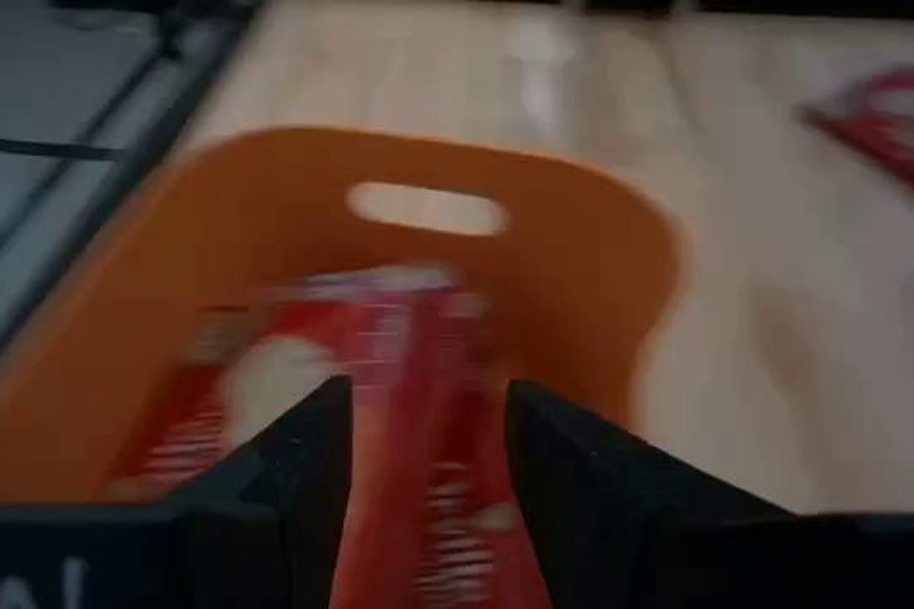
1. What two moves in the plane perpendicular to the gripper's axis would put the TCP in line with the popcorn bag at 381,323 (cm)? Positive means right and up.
-1.3, -2.1
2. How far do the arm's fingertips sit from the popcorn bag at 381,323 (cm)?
10.3
